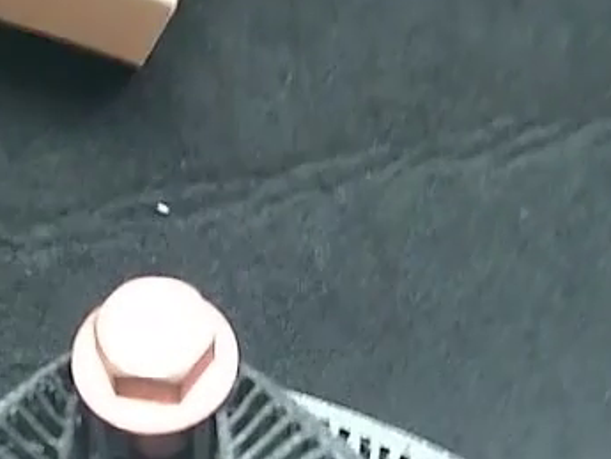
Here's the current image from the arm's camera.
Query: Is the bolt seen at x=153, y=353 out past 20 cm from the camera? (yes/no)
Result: No.
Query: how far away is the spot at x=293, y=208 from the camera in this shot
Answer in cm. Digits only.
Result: 25.2
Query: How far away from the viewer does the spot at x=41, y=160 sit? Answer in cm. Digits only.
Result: 23.2
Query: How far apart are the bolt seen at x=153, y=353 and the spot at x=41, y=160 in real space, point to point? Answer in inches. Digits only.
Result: 5.4
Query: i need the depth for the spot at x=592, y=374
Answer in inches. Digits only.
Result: 10.4
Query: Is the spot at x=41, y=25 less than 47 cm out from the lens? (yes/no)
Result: Yes.
